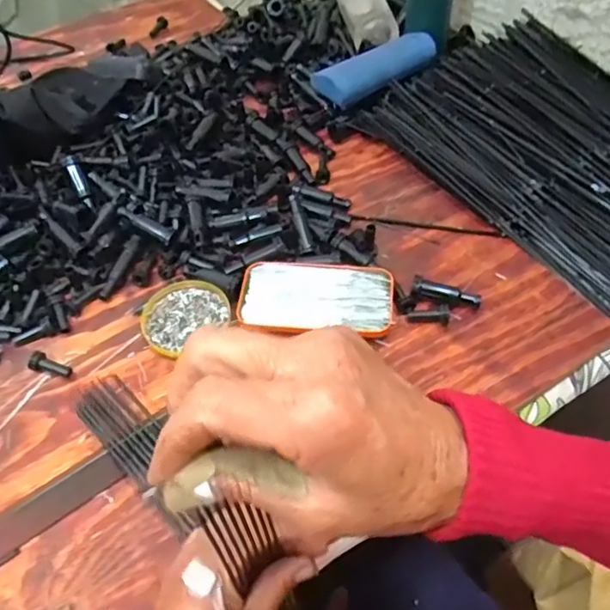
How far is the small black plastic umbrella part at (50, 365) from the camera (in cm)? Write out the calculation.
Endpoints: (29, 357), (71, 376)
Real span ≈ 4.2 cm
Apparent span = √((71 − 29)² + (376 − 357)²) = 46 px
Focal length ≈ 580 px
Distance from the camera = focal length × real span / apparent span = 580 × 4.2 / 46 = 53.0 cm
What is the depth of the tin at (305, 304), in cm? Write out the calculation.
Endpoints: (239, 294), (393, 303)
Real span ≈ 14.9 cm
Apparent span = √((393 − 239)² + (303 − 294)²) = 154 px
Distance from the camera = focal length × real span / apparent span = 580 × 14.9 / 154 = 56.1 cm
